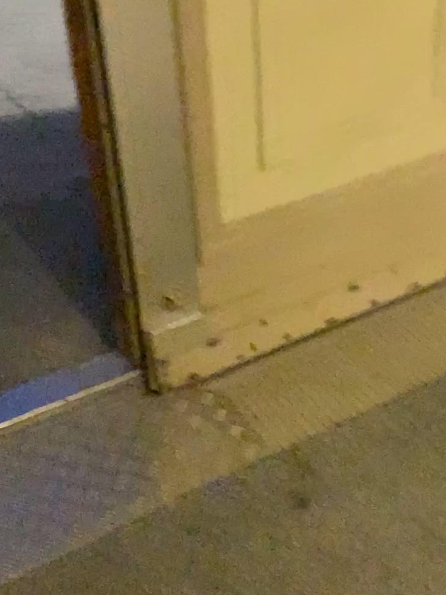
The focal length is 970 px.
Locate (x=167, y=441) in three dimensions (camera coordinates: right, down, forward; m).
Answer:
(-0.11, 0.29, 2.01)

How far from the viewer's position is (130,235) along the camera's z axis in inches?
75.3

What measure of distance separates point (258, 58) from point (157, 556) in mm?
938

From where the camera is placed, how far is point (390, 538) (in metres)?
1.79

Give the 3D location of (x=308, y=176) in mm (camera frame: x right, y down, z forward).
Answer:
(181, -256, 2041)

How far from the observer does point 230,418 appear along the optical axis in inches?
81.0

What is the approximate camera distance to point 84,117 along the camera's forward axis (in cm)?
176

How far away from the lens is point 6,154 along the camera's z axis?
10.0ft

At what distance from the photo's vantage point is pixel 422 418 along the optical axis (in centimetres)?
203

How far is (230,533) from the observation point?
71.8 inches

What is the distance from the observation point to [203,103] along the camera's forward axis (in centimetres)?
181

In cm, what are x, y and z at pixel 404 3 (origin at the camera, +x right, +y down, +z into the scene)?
(37, -60, 193)

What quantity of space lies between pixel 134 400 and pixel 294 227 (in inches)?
19.8

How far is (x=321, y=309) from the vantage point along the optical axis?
225 cm
